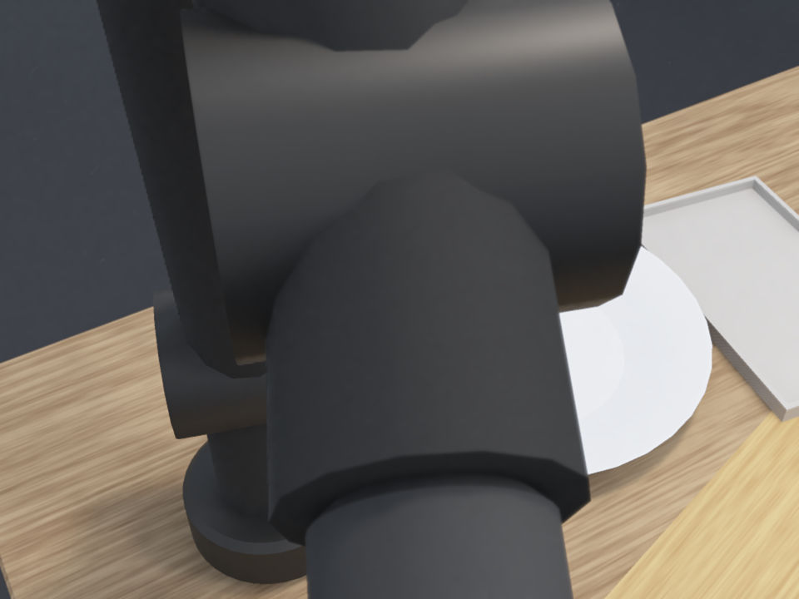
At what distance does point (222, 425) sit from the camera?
1.465 feet

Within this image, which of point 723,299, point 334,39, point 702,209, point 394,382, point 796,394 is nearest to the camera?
point 394,382

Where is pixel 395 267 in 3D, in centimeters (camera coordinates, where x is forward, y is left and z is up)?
(15.7, 0.1, 0.5)

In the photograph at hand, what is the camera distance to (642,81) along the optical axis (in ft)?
6.67

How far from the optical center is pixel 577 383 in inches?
24.14

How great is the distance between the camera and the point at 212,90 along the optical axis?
0.537 feet

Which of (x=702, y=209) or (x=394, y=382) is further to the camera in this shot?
(x=702, y=209)

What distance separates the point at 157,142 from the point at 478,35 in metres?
0.17

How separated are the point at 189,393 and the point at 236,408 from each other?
2.2cm

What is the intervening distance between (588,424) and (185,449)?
0.23 meters

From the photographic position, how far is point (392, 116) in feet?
0.54

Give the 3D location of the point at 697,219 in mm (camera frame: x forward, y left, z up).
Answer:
(726, -212, 57)

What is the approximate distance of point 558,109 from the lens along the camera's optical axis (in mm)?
170

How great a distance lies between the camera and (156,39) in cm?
27.6

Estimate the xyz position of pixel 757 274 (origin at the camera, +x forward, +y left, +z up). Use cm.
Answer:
(68.4, -24.0, 1.7)

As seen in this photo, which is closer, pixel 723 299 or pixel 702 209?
pixel 723 299

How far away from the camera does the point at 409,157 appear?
0.17 metres

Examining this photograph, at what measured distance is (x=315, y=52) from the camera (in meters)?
0.17

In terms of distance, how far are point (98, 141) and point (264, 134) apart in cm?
184.0

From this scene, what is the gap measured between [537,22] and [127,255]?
1.56 m

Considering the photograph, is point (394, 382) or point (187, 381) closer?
point (394, 382)

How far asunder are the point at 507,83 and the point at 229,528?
15.02 inches

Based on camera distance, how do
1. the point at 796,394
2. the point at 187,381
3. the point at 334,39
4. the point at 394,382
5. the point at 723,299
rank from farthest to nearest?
1. the point at 723,299
2. the point at 796,394
3. the point at 187,381
4. the point at 334,39
5. the point at 394,382
